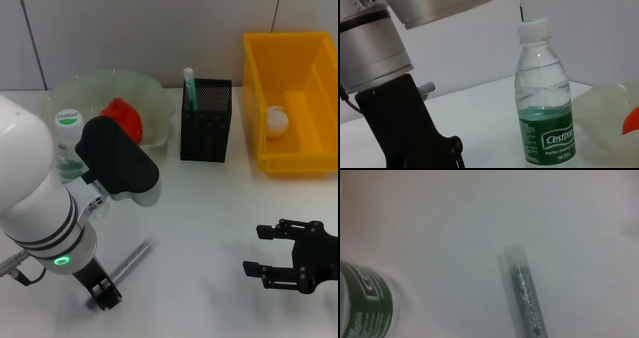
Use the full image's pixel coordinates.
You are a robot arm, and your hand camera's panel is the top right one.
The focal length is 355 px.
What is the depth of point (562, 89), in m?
0.371
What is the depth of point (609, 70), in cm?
68.4
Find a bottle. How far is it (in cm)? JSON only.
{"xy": [546, 113], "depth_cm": 37.1}
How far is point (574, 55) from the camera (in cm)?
76.7
